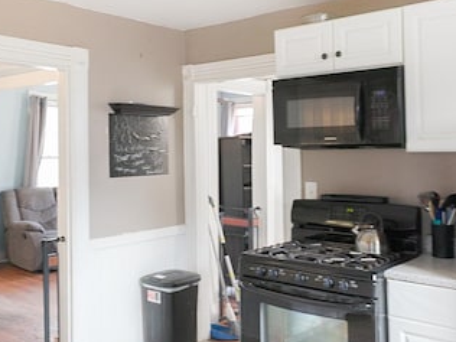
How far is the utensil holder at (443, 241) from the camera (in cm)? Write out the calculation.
Edges: (442, 224), (442, 258)
Physical span ≈ 18.2 cm
Span in pixels = 258 − 224 = 34 px
Focal length ≈ 520 px
Distance = focal length × physical span / span in pixels = 520 × 18.2 / 34 = 278.4 cm
